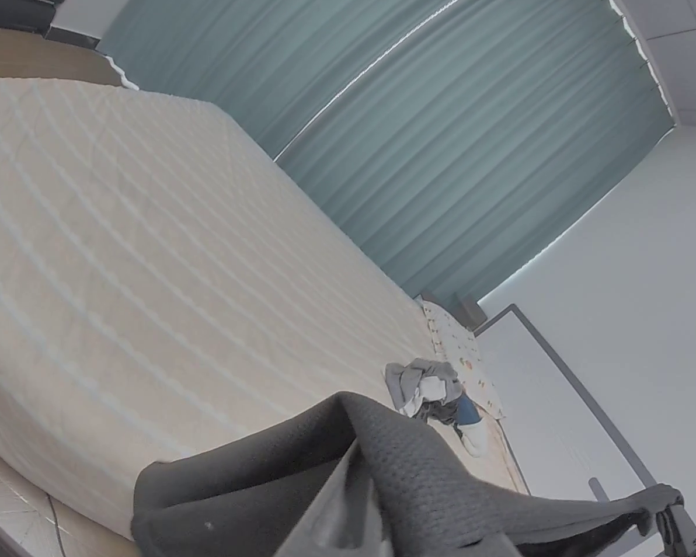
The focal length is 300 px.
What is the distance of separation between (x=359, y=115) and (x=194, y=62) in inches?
44.82

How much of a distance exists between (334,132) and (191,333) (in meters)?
1.601

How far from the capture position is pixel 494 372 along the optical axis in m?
1.509

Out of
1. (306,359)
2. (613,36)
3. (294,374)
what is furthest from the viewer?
(613,36)

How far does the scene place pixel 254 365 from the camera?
1.750 feet

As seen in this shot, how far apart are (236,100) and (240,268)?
1530mm

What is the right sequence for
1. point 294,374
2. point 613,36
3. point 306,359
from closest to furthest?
point 294,374, point 306,359, point 613,36

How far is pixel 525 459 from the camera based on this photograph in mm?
1028

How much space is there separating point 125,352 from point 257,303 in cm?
31.9

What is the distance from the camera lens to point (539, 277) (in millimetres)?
1757

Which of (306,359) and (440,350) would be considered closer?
(306,359)

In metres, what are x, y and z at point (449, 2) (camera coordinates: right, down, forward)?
(0.540, -1.658, 1.335)

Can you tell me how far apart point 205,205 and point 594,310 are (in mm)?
1750

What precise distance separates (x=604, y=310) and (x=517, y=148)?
3.748 ft

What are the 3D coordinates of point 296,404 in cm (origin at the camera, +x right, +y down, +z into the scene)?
(-9.8, 23.1, 53.6)

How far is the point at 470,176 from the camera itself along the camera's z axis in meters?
1.772

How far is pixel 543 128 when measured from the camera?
1586mm

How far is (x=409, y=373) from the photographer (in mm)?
858

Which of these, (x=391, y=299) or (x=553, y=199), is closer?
(x=391, y=299)

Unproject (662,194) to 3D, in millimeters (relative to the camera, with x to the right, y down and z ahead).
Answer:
(1945, -535, 1238)

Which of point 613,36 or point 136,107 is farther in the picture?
point 613,36

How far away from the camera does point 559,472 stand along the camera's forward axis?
2.867ft

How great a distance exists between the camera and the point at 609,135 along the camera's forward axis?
1.528 meters
